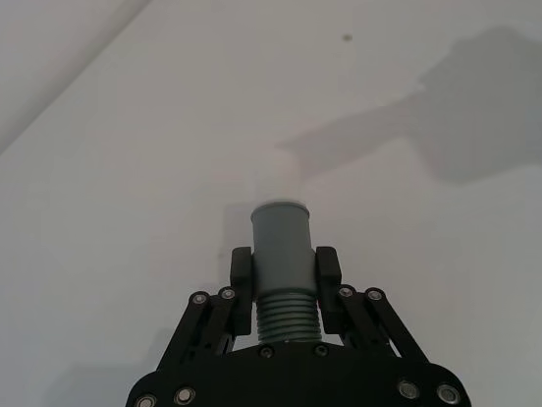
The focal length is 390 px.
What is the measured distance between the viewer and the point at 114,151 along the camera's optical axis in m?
0.274

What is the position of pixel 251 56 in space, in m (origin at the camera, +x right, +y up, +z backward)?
(-0.014, 0.106, -0.282)

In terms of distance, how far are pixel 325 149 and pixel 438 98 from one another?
7.4cm

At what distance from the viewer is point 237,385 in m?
0.097

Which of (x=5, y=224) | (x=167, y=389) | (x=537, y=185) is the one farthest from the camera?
(x=5, y=224)

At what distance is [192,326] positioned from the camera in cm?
13.0

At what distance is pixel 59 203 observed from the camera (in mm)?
265

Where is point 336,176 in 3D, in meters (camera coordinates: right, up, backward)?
(0.037, 0.015, -0.218)

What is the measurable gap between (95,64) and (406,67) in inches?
9.71

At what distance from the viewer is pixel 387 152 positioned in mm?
219

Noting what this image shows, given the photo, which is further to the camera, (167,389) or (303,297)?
(303,297)

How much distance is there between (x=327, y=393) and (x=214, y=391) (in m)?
0.028

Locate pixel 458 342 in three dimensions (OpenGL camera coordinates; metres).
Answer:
(0.084, -0.062, -0.170)

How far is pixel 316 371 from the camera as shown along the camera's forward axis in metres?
0.100

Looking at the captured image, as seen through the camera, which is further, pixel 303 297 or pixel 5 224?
pixel 5 224

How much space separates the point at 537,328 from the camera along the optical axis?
16.9cm

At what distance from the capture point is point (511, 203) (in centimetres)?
19.6

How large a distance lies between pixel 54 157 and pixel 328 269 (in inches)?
9.26

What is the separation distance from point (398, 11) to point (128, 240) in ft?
0.773

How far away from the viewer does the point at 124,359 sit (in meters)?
0.207

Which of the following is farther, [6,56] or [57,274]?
[6,56]

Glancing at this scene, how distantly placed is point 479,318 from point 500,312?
0.010 m

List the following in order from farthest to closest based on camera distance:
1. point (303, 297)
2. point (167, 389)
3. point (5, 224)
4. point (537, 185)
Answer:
point (5, 224) > point (537, 185) > point (303, 297) > point (167, 389)
